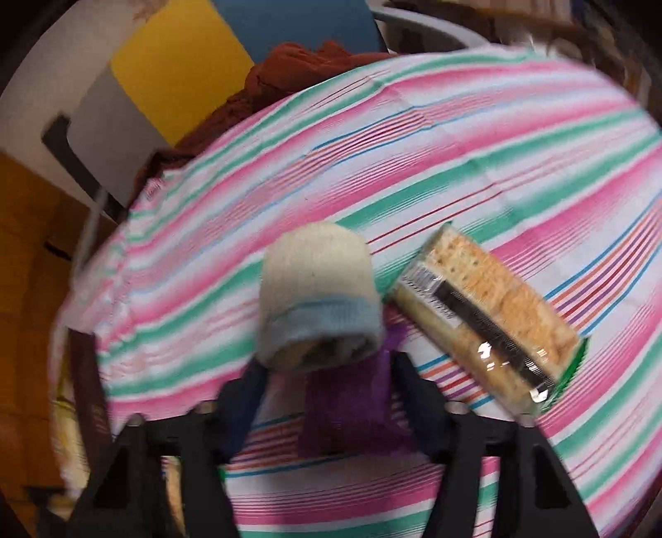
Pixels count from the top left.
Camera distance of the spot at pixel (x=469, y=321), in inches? about 3.9in
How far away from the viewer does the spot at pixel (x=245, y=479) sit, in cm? about 12.3cm
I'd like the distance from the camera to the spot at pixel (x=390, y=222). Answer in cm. about 14.7cm
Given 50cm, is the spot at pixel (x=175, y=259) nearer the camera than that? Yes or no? yes
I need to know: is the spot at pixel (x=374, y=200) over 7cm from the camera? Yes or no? yes
